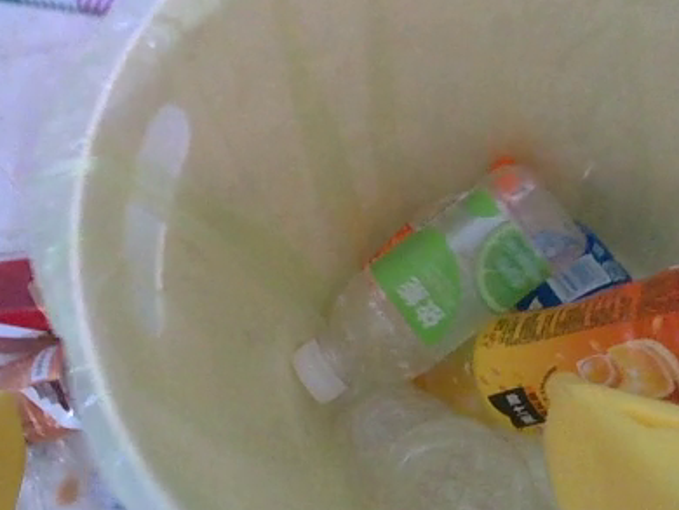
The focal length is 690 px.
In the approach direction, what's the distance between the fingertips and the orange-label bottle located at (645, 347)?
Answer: Something like 14.9 centimetres.
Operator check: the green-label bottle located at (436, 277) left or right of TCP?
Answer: Right, as far as I can tell.
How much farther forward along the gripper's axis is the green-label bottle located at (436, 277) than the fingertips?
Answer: Roughly 21.6 centimetres.
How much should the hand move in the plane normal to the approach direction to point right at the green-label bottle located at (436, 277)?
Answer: The alignment correction needed for the green-label bottle located at (436, 277) in the gripper's own frame is 8.1 centimetres to the right and 12.9 centimetres down.
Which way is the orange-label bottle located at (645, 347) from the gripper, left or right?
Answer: I'd say right.
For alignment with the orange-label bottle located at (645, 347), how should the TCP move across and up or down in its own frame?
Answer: Move 15.0 centimetres to the right and 11.6 centimetres down.
